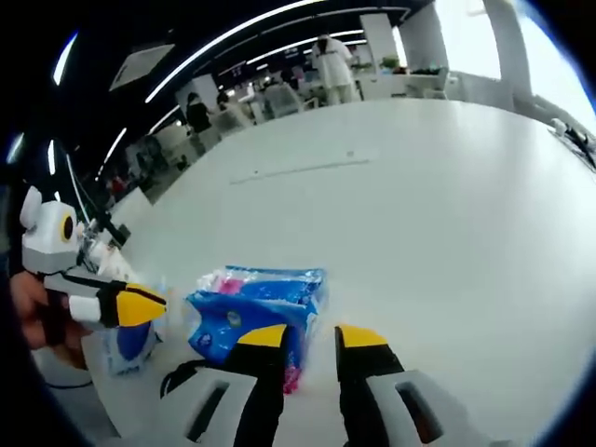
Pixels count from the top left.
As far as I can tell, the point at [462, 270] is 5.4 in from the camera.
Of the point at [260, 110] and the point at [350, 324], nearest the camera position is the point at [350, 324].
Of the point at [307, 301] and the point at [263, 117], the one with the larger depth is the point at [263, 117].
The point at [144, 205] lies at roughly 56.4 in from the camera.
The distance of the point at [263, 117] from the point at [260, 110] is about 5.8 in.
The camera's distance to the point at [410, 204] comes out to 8.4 in.
